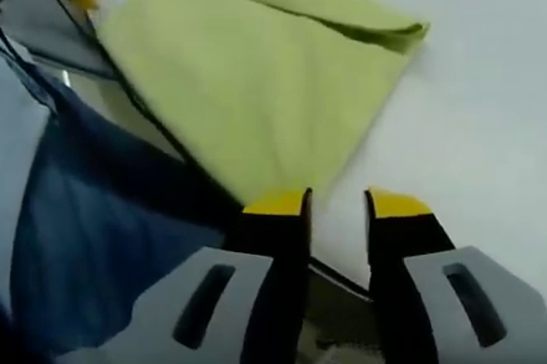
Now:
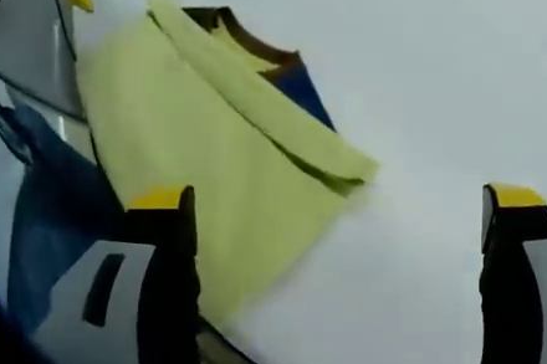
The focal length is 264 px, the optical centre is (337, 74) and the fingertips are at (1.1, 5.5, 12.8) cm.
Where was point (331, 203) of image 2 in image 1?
[393, 59]
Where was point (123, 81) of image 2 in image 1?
[156, 22]
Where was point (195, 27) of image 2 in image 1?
out of view
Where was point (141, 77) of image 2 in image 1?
[174, 12]
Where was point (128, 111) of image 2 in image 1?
[167, 43]
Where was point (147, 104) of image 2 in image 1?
[185, 30]
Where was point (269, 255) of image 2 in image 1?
[343, 128]
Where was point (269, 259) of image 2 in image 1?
[344, 132]
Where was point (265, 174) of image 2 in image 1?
[321, 53]
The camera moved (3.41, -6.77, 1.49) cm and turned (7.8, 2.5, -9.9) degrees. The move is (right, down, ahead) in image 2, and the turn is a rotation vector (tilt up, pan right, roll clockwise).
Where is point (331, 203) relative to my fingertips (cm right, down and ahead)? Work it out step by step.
In image 1: (393, 59)
Lens distortion: too large to triangulate
Depth by eye ≈ 16.9 cm
Right of the camera ≈ -0.5 cm
Down from the camera ≈ 9.0 cm
Offset = (right, down, depth) − fingertips = (-0.5, 9.0, 16.9) − (1.1, 5.5, 12.8) = (-1.6, 3.5, 4.1) cm
Between the fingers? no
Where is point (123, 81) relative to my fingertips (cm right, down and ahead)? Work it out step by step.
In image 1: (156, 22)
Lens distortion: too large to triangulate
Depth by eye ≈ 21.8 cm
Right of the camera ≈ -23.3 cm
Down from the camera ≈ 0.7 cm
Offset = (right, down, depth) − fingertips = (-23.3, 0.7, 21.8) − (1.1, 5.5, 12.8) = (-24.4, -4.8, 9.0) cm
Between the fingers? no
